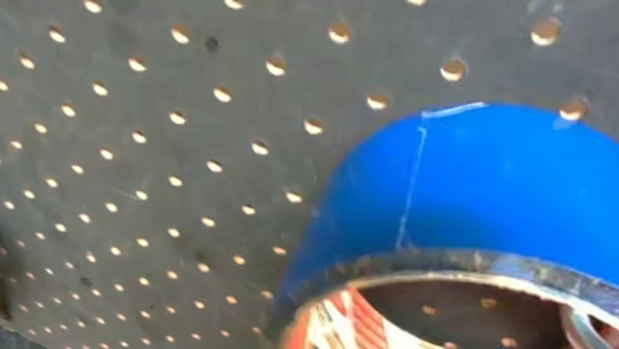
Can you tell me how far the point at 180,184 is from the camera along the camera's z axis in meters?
0.17

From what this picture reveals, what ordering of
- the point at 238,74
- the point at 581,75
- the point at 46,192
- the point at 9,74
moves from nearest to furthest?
1. the point at 581,75
2. the point at 238,74
3. the point at 9,74
4. the point at 46,192

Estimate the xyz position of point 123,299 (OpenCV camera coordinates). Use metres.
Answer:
(-0.088, 0.059, 0.226)

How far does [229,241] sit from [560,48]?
11.6 centimetres

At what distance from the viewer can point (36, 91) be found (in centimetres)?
16.0

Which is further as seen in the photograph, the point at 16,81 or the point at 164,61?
the point at 16,81

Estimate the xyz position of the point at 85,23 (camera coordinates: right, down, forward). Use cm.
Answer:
(-6.3, -4.2, 13.9)

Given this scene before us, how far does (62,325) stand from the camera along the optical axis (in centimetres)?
26.4

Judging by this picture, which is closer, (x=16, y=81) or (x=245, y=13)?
(x=245, y=13)

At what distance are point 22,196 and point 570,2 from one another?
0.655ft

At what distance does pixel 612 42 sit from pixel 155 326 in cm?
20.8

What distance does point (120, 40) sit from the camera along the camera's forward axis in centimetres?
13.9

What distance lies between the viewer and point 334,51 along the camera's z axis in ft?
0.41

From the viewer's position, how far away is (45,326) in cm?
27.2

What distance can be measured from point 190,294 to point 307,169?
0.09m

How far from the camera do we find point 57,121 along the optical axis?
0.17m

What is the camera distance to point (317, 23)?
4.78 inches

